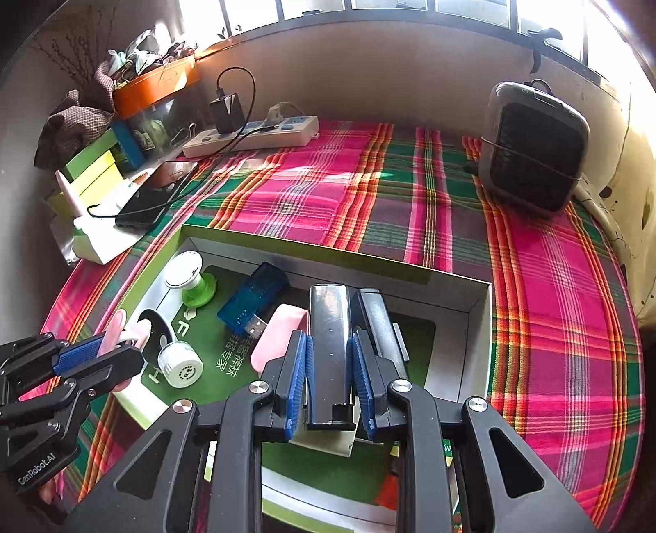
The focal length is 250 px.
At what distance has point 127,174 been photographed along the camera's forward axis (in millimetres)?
441

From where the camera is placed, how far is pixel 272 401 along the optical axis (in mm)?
76

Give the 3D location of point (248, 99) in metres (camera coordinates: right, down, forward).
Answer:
(-0.173, -0.389, 0.440)

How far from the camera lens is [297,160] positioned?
30.5 cm

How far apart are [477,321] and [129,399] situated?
0.833 ft

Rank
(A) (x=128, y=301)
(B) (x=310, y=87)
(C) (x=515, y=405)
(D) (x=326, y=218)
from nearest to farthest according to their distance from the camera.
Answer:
(C) (x=515, y=405), (A) (x=128, y=301), (D) (x=326, y=218), (B) (x=310, y=87)

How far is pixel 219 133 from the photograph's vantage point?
1.211 ft

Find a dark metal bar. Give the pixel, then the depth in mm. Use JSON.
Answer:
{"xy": [329, 344], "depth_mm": 117}

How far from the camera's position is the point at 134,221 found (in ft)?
0.82

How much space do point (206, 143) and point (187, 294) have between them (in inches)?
12.67

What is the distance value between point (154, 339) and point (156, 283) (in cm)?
5.7

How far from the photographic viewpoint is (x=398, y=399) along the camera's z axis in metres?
0.07

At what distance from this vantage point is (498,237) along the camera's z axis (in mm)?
192

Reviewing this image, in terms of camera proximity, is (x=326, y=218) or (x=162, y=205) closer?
(x=326, y=218)

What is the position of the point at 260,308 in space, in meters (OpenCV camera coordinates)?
(-0.043, 0.022, 0.161)

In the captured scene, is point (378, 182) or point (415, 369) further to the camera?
point (378, 182)

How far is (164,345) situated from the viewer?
145mm

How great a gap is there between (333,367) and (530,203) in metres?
0.26
